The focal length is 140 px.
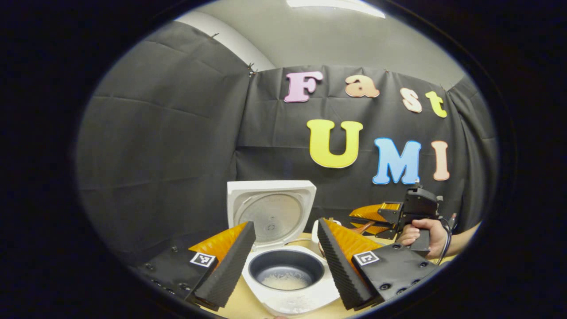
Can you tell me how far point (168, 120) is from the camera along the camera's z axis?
490 mm

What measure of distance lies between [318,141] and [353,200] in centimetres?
46.5

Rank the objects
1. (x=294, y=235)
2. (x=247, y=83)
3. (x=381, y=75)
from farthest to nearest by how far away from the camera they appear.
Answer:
1. (x=247, y=83)
2. (x=381, y=75)
3. (x=294, y=235)

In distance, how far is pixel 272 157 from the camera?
926 mm

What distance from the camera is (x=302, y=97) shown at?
3.025 ft

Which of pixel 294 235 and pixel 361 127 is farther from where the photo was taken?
pixel 361 127

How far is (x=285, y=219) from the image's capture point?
0.401 meters

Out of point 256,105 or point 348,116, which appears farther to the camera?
point 256,105

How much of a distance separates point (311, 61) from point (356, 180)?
2566 millimetres

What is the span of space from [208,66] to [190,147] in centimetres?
62.1

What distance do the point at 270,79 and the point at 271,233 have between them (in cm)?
122.5

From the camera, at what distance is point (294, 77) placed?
3.119ft

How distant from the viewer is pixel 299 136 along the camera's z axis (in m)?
0.892

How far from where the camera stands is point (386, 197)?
2.276ft

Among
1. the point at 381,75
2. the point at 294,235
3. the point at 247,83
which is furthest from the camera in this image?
the point at 247,83

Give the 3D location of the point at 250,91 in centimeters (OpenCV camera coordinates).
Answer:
(-29.1, -69.1, 104.3)

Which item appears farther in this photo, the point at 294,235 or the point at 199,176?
the point at 199,176

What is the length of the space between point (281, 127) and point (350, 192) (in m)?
0.652

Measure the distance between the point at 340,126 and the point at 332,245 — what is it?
863mm

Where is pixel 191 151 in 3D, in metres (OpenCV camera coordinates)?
(-0.507, -0.068, 0.651)

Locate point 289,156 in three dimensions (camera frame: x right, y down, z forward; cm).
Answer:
(3.4, -4.4, 89.6)

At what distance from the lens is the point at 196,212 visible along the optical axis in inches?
26.42

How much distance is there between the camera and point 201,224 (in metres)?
0.688
